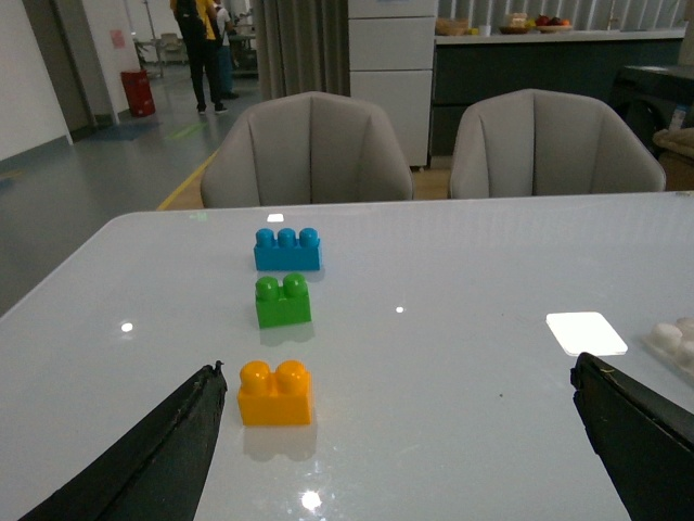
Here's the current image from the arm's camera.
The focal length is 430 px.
(1) how far between the surface at (525, 157) and the surface at (338, 315)
(Unit: mm) A rough figure will do. Say it as you would aloud.
Solution: six hundred sixty-five millimetres
(2) what depth is the surface at (180, 419) at
(Unit: mm) A rough figure will do. Say it as you would aloud.
Solution: eighty millimetres
(3) How far apart are the surface at (141, 382) and the surface at (509, 424) in real space, point to point? (Unit: mm) A rough figure will do. Say it as you would aloud.
Solution: three hundred seventy-four millimetres
